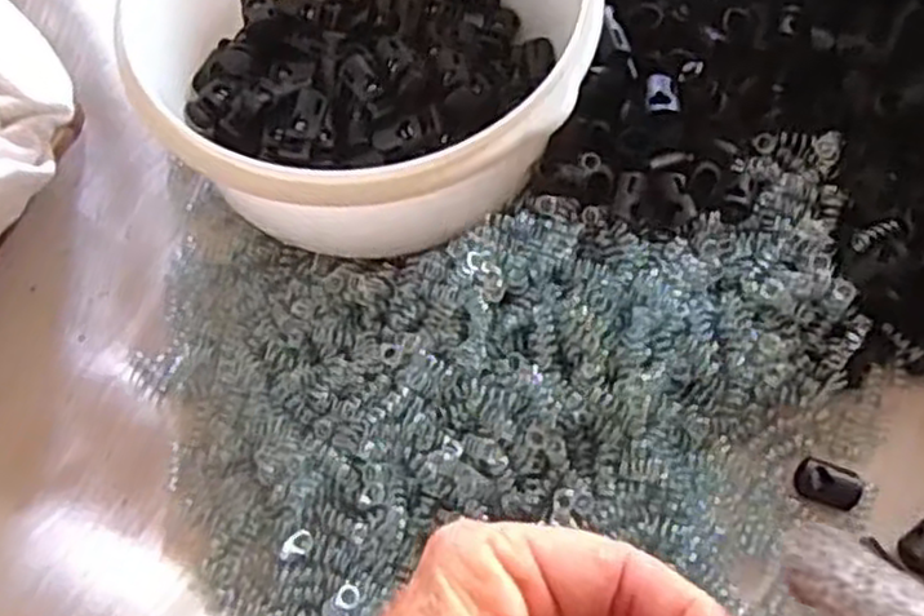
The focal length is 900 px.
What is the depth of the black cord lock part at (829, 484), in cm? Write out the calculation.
Edges: (793, 473), (862, 498)
Actual size ≈ 2.5 cm
Size in pixels = sqrt((862 - 793)^2 + (498 - 473)^2) = 73 px
Depth = focal length * actual size / size in pixels = 900 * 2.5 / 73 = 30.8 cm
